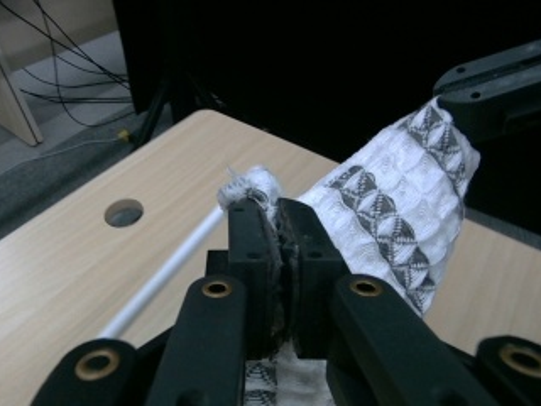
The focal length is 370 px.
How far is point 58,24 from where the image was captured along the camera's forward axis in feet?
4.55

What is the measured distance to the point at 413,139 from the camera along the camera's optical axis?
151mm

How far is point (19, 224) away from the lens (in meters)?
1.22

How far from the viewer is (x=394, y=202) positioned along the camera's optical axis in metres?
0.12

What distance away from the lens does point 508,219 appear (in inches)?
46.97

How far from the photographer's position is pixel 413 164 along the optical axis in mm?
145

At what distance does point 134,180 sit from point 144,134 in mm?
983

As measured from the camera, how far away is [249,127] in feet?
1.92

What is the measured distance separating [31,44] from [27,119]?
295mm

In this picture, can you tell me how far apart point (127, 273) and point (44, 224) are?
0.453 ft

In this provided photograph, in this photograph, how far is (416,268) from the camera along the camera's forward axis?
113 mm

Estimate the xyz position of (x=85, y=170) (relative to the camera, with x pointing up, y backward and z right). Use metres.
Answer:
(0.134, -1.426, -0.752)

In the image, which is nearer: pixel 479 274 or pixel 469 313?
pixel 469 313

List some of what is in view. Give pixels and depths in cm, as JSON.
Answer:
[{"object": "white rod", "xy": [163, 271], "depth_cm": 39.5}]

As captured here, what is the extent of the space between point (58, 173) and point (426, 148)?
5.115 feet

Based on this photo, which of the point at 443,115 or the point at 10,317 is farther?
the point at 10,317

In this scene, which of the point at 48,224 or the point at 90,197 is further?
the point at 90,197

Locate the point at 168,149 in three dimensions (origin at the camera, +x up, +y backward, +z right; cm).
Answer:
(8.0, -54.2, -15.5)
